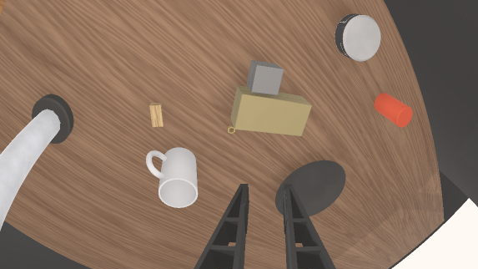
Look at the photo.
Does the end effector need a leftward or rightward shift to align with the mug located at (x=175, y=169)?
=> left
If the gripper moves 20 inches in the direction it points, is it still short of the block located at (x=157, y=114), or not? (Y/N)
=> N
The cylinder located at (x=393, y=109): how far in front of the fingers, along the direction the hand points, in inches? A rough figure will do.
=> 11 inches
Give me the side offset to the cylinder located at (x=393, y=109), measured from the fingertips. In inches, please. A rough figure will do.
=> right 10 inches
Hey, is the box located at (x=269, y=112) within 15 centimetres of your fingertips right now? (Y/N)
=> N
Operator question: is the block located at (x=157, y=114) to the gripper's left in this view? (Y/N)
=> Y
